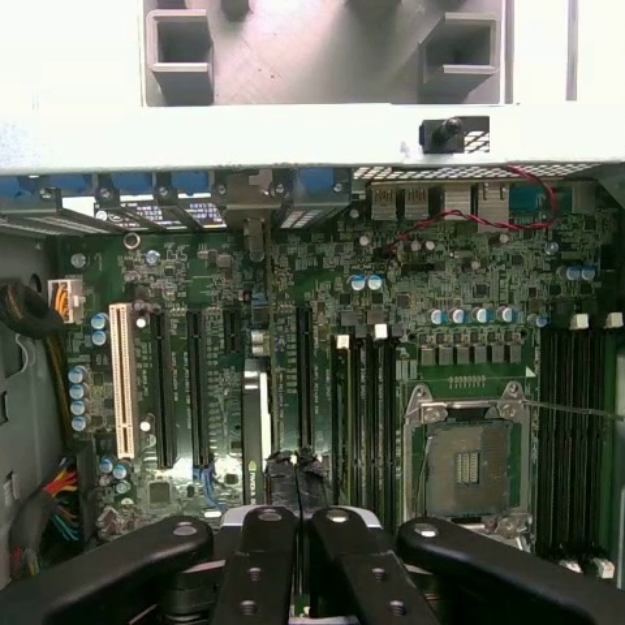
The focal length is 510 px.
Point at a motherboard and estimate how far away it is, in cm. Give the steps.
Location: (365, 341)
Endpoints: (69, 370), (608, 370)
Apparent size = 608 - 69 = 539 px
Actual size ≈ 31.2 cm
Distance = focal length · actual size / apparent size = 510 · 31.2 / 539 = 29.5 cm
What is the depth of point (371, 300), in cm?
29.4
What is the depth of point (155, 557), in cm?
8.3
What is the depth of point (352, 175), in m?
0.181
